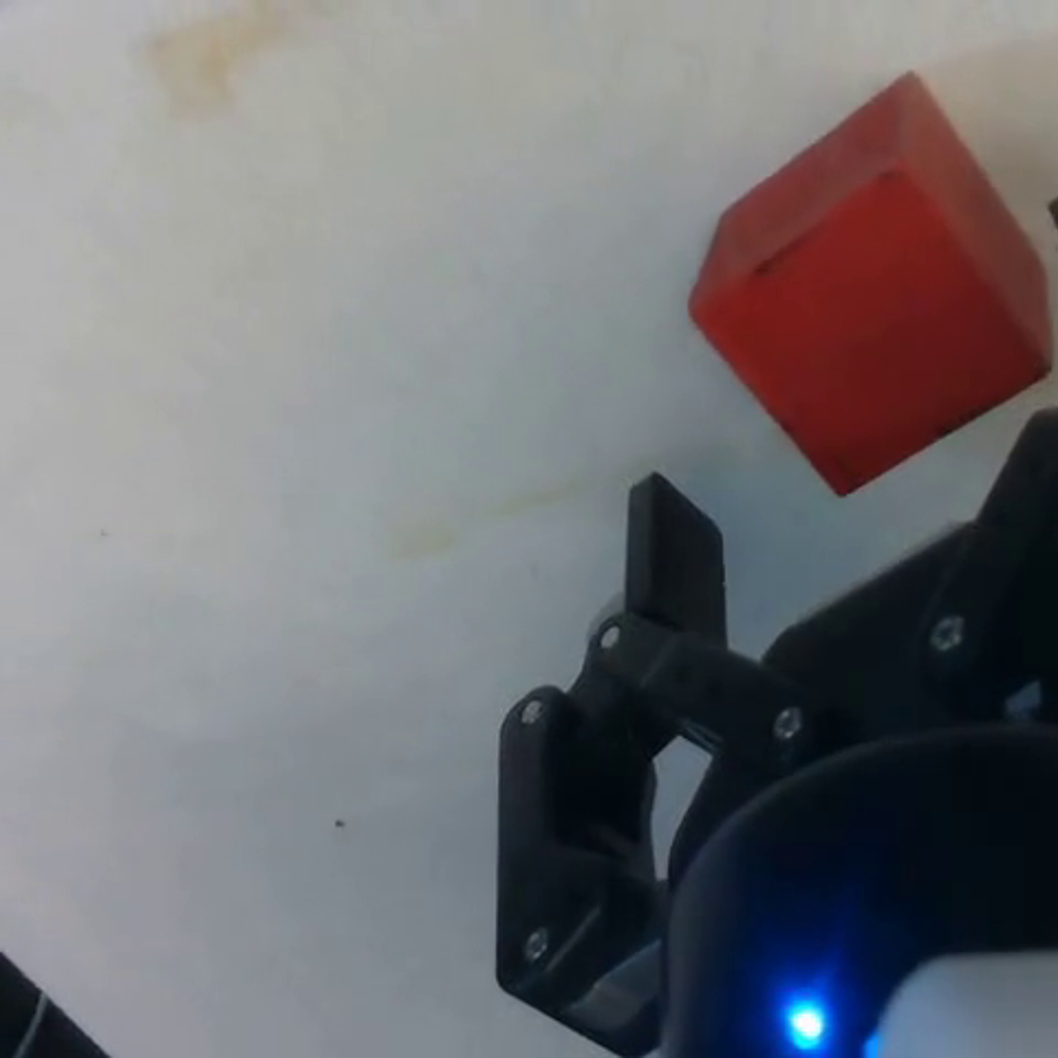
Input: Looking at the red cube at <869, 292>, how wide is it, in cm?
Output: 6.3 centimeters.
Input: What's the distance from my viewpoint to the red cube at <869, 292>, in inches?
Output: 9.3 inches.
